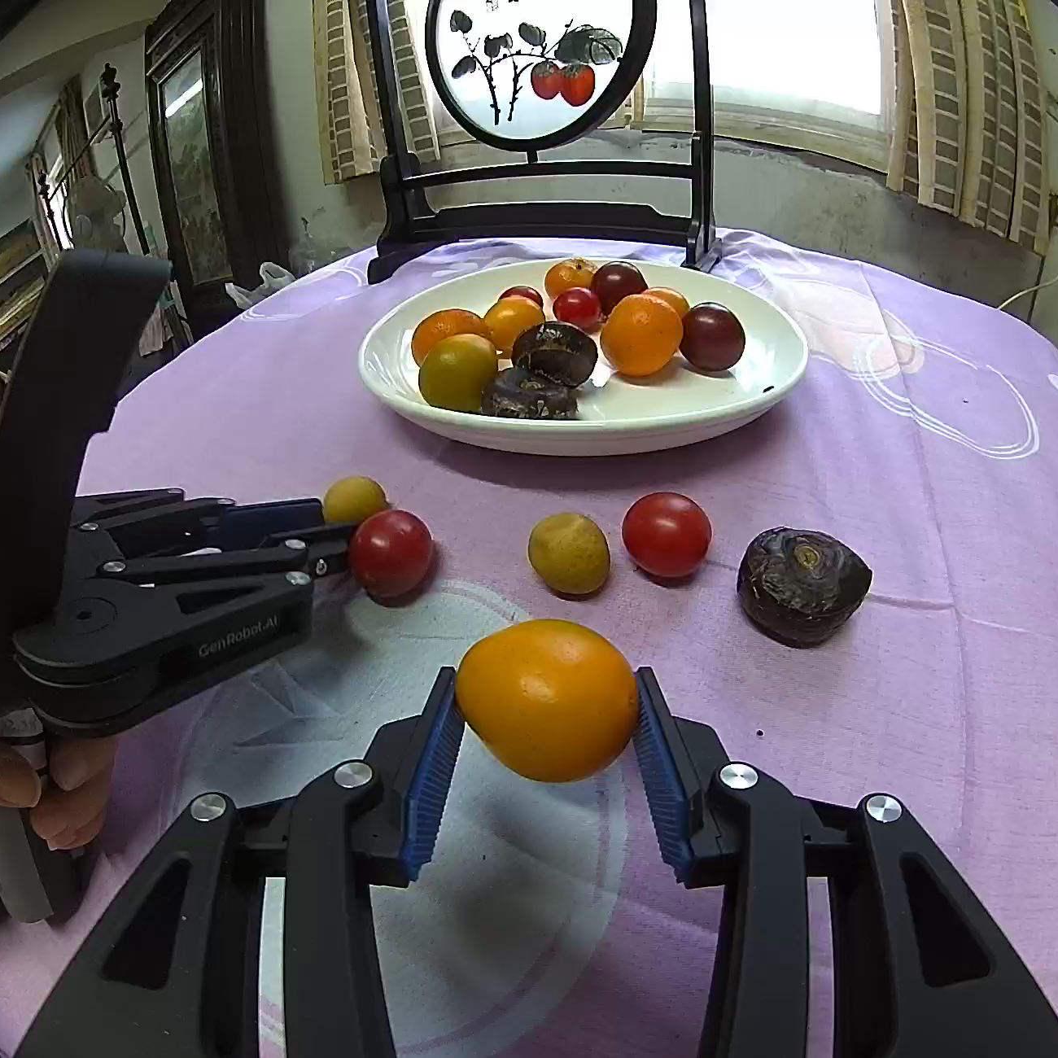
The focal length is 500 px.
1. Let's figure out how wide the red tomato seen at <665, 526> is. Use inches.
1.2
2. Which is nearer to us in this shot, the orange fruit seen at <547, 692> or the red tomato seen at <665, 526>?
orange fruit
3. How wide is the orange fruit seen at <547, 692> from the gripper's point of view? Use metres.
0.034
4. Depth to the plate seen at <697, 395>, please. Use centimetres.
24.5
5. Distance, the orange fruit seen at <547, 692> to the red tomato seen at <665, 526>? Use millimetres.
86
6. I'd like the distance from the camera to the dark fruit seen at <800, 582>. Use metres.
0.145
